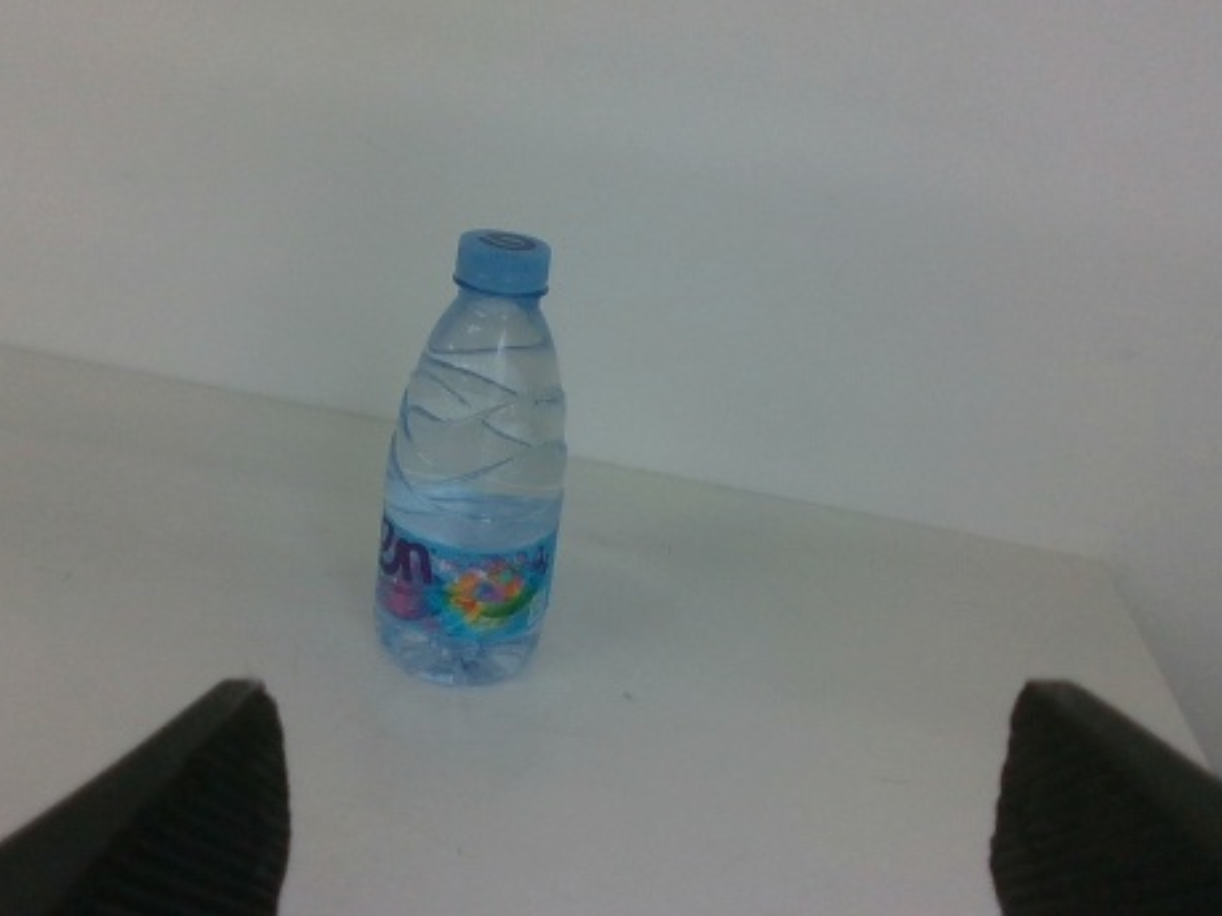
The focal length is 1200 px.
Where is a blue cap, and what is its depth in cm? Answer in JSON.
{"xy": [501, 259], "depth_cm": 40.8}
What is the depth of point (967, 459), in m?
0.66
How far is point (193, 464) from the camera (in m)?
0.60
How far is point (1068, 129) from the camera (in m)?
0.59
